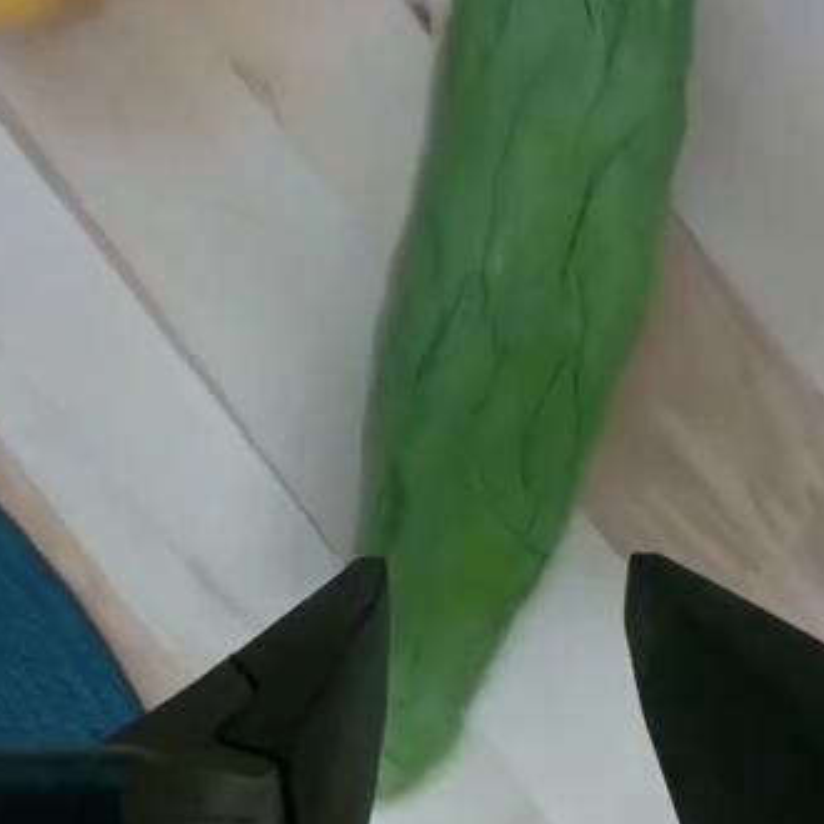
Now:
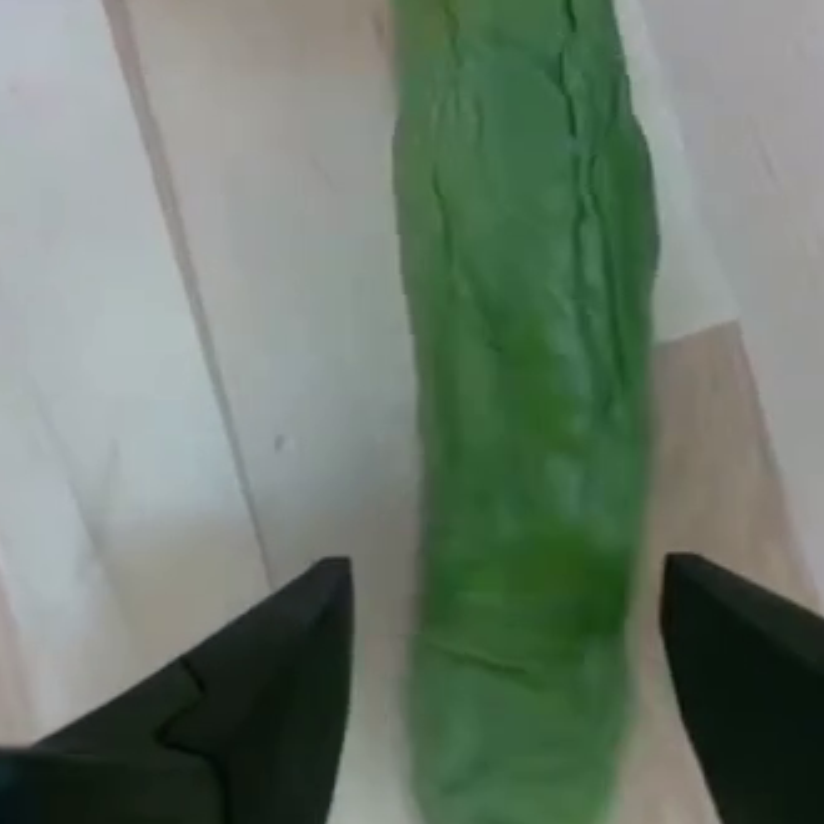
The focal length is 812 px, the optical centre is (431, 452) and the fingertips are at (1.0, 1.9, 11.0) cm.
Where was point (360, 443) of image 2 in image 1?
[363, 421]
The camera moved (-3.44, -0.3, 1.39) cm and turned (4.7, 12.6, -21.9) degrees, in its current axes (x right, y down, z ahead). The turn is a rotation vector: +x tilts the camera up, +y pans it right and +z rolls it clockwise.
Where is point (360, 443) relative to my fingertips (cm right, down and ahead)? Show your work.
Match in image 1: (363, 421)
Lens distortion: small
With the camera's turn undone = (363, 421) rotated by (-4.7, -12.6, 21.9) degrees = (186, 427)
Shift in x = 186 - 360 = -174 px
Pixels from centre = 186 - 431 = -245 px
Depth = (focal length * move right - pixels from centre * move ahead) / shift = (812 * (-3.44) - (-245) * 1.39) / (-174) = (-2793.28 - (-340.55)) / (-174) = -2452.73 / (-174) = 14.1 cm
Right of the camera = (x - centre x) * depth / focal length = (360 - 431) * 14.1 / 812 = -1.2 cm
Down from the camera = (y - centre y) * depth / focal length = (443 - 452) * 14.1 / 812 = -0.2 cm
From the fingertips = (right, down, depth) - fingertips = (-1.2, -0.2, 14.1) - (1.0, 1.9, 11.0) = (-2.2, -2.1, 3.1) cm
Between the fingers? no
